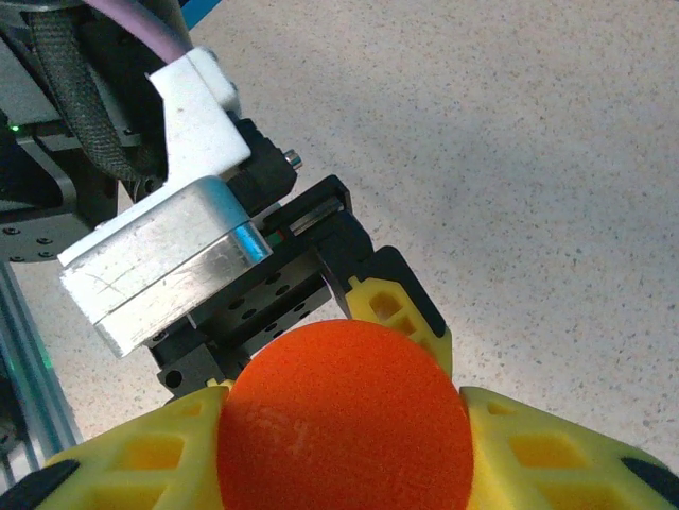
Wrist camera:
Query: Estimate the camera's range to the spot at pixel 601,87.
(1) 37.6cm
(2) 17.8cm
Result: 1
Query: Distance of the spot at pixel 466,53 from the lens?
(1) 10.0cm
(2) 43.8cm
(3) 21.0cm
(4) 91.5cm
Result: 2
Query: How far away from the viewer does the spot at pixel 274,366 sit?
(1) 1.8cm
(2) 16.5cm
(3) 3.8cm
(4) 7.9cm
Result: 4
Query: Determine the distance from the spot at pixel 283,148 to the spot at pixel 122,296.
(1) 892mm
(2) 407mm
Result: 2
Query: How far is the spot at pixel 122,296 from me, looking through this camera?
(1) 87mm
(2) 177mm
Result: 1
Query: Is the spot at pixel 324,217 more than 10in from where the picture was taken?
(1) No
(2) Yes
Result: 1
